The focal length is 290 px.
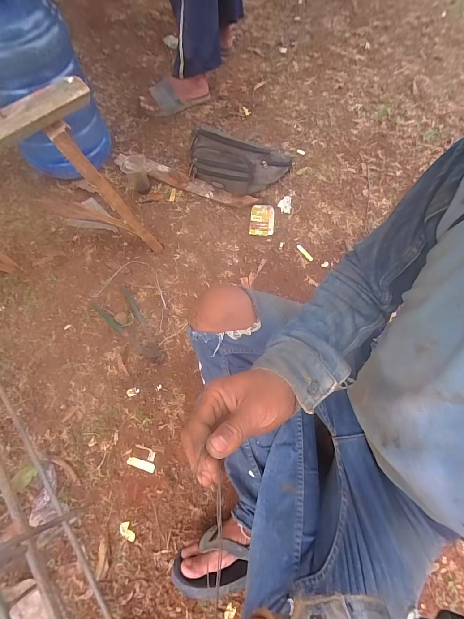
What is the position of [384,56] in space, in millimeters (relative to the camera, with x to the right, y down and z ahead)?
(612, -1012, 1155)

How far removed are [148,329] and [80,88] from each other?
47.2cm

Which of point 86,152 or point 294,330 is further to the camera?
point 86,152

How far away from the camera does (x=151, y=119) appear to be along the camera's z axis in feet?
3.269

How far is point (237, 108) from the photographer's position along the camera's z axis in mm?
1031

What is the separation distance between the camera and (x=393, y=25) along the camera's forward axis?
4.130 feet

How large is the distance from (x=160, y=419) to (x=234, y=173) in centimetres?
67.0

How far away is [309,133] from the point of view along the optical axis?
0.971 metres

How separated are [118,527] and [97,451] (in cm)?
14.6

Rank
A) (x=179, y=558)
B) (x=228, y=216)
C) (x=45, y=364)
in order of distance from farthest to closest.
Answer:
(x=228, y=216), (x=45, y=364), (x=179, y=558)

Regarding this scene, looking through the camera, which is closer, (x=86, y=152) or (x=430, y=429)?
(x=430, y=429)

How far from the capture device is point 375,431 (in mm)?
352

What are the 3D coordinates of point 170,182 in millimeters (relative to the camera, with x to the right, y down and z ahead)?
(-189, -391, 884)

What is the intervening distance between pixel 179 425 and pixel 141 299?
323mm

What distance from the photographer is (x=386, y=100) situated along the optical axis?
1040 millimetres

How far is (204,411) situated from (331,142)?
1015mm

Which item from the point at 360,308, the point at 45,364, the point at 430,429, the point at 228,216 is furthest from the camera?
the point at 228,216

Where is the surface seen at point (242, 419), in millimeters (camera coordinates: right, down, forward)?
(8, 92, 241)

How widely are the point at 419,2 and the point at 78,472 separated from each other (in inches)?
88.95

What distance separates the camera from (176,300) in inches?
29.36

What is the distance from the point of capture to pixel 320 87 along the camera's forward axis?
105.9cm

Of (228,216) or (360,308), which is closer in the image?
(360,308)

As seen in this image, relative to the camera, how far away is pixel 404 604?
1.192ft
